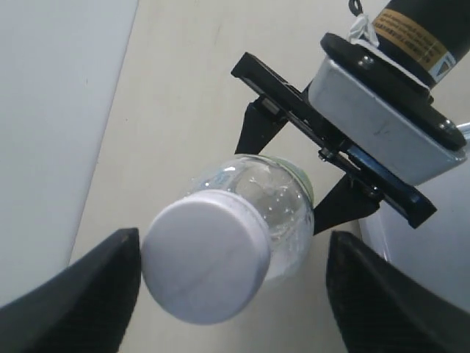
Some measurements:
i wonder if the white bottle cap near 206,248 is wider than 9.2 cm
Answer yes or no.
no
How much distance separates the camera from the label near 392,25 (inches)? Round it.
8 in
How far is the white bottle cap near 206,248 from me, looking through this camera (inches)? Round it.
4 in
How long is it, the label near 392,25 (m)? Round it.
0.05 m
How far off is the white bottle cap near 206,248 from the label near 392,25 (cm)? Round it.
18 cm
